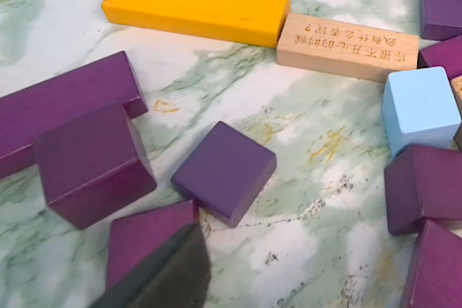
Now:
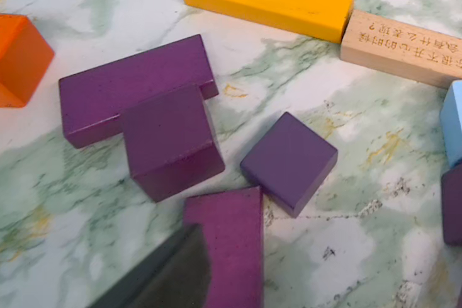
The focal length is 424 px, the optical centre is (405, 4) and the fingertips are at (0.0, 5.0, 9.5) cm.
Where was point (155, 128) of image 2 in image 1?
[74, 152]
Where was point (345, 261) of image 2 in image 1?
[288, 264]
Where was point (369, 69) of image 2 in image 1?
[308, 71]
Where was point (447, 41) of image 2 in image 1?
[385, 36]
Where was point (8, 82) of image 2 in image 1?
out of view
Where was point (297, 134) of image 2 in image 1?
[232, 143]
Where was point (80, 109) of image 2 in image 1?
out of view
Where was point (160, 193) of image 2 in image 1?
[83, 219]
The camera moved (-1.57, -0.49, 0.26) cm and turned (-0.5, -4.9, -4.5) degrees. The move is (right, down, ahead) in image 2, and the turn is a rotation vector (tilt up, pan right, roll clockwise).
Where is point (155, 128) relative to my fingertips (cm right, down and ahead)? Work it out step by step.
In image 1: (74, 152)
Lens distortion: small
Corrected for the turn = (74, 152) rotated by (0.5, 4.9, 4.5) degrees = (120, 116)
Disparity in x = 120 - 155 = -35 px
Pixels from centre = 120 - 405 = -285 px
Depth = (focal length × move right - pixels from centre × move ahead) / disparity = (424 × (-1.57) - (-285) × 0.26) / (-35) = (-665.68 - (-74.1)) / (-35) = -591.58 / (-35) = 16.9 cm
Right of the camera ≈ -10.0 cm
Down from the camera ≈ 4.7 cm
From the fingertips = (right, down, depth) - fingertips = (-10.0, 4.7, 16.9) - (0.0, 5.0, 9.5) = (-10.0, -0.3, 7.4) cm
Is that point where the fingertips would close? no
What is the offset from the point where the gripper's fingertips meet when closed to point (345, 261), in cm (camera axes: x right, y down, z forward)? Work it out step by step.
In image 1: (288, 264)
Lens distortion: small
Corrected for the turn = (288, 264) rotated by (0.5, 4.9, 4.5) degrees = (307, 245)
Disparity in x = 307 - 345 = -38 px
Pixels from centre = 307 - 405 = -98 px
Depth = (focal length × move right - pixels from centre × move ahead) / disparity = (424 × (-1.57) - (-98) × 0.26) / (-38) = (-665.68 - (-25.48)) / (-38) = -640.2 / (-38) = 16.8 cm
Right of the camera ≈ -2.4 cm
Down from the camera ≈ 9.6 cm
From the fingertips = (right, down, depth) - fingertips = (-2.4, 9.6, 16.8) - (0.0, 5.0, 9.5) = (-2.4, 4.6, 7.3) cm
Is that point where the fingertips would close? no
